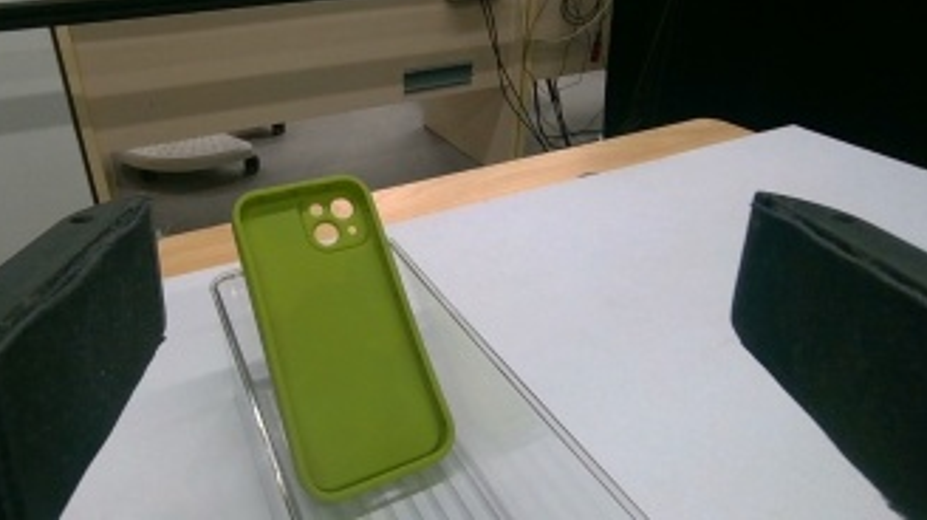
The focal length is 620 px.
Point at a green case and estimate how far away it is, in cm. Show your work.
Location: (368, 425)
Opposite edges: (288, 188), (386, 480)
Size in the image = sqrt((386 - 288)**2 + (480 - 188)**2) = 308 px
Real size ~ 15.1 cm
Depth = focal length * real size / size in the image = 620 * 15.1 / 308 = 30.4 cm
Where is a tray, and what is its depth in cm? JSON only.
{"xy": [518, 470], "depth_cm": 29.0}
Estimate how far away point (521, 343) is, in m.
0.368
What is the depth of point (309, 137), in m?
2.256
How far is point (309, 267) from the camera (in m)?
0.317
